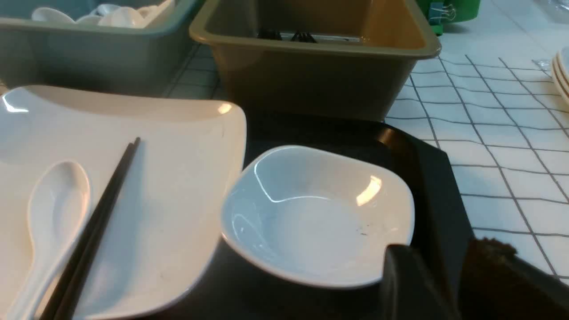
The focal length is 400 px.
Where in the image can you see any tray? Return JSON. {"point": [426, 177]}
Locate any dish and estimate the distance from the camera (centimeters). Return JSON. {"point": [316, 218], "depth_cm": 31.3}
